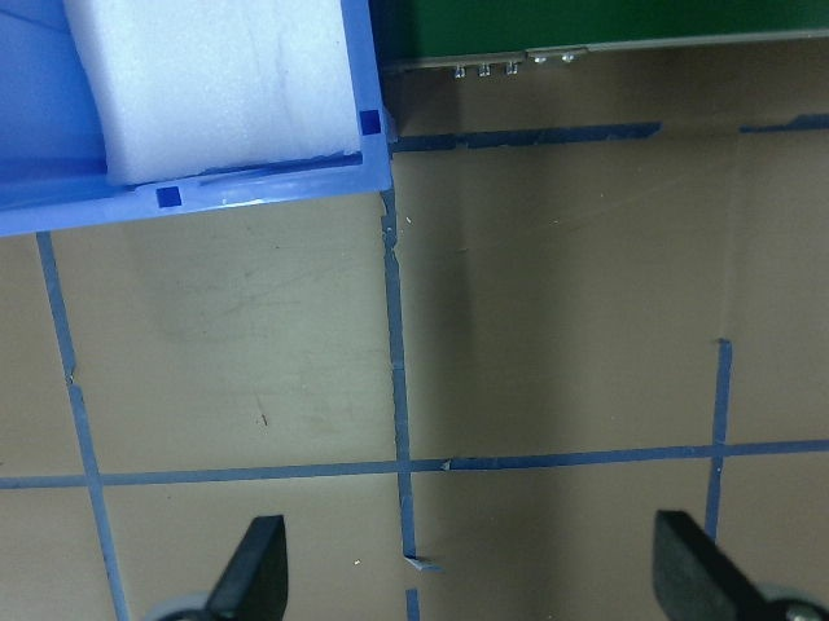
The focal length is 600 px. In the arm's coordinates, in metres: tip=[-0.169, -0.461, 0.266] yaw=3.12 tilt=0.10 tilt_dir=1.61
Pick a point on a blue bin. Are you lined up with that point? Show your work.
Blue bin: at (53, 161)
Where the gripper would land: (435, 310)
Error right in the image: about -0.212 m
Error up in the image: about 0.105 m
Image right, in the arm's axes = (cos(yaw), sin(yaw)) = (cos(3.12), sin(3.12)) = (-1.000, 0.022)
Image up, in the arm's axes = (-sin(yaw), cos(yaw)) = (-0.022, -1.000)
Move = error right * image right + error up * image up = -0.212 * (-1.000, 0.022) + 0.105 * (-0.022, -1.000) = (0.210, -0.110) m
New position = tip + move = (-0.169, -0.461) + (0.210, -0.110) = (0.041, -0.571) m
Distance to move = sqrt(0.210^2 + (-0.110)^2) = 0.237 m
Lined up (within 0.02 m)? 0.237 >= 0.02, so no
